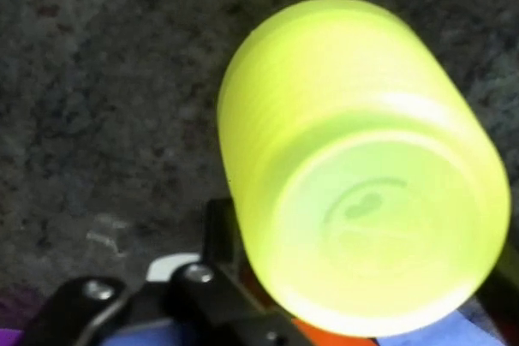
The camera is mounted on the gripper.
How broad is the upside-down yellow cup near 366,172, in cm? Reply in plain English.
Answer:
That'd be about 5.5 cm.
